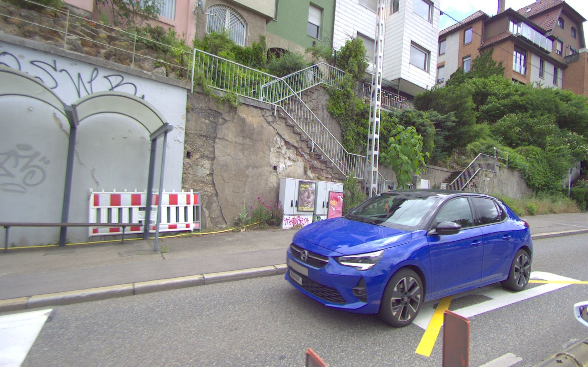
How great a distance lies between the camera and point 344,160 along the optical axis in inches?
431

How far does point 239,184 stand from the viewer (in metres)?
8.51

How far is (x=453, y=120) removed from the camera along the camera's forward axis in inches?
663

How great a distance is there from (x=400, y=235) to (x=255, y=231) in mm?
4967

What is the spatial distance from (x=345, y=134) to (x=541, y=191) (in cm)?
1506

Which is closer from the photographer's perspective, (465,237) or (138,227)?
(465,237)

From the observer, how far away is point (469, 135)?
1631 centimetres

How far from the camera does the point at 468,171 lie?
16.8 meters

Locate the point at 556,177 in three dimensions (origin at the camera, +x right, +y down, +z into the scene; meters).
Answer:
(17.25, -0.55, 20.01)

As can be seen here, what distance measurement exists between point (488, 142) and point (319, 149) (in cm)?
1558

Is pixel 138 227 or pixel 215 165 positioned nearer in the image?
pixel 138 227

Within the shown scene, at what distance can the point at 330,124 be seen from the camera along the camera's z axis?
42.1 feet

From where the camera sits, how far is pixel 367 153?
1381 centimetres

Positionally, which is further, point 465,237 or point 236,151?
point 236,151

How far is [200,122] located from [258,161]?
194 cm

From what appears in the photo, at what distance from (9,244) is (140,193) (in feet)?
7.88

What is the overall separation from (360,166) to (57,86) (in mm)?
11002

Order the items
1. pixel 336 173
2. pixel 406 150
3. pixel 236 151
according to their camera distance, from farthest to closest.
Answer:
pixel 406 150 > pixel 336 173 > pixel 236 151

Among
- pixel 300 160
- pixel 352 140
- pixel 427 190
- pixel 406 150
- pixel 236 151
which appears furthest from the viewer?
pixel 427 190

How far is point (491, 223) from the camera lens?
434 centimetres

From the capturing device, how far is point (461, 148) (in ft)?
66.0

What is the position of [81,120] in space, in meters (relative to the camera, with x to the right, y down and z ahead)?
(-4.61, -1.35, 6.45)

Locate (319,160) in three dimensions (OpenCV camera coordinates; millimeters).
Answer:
(798, -830, 10344)
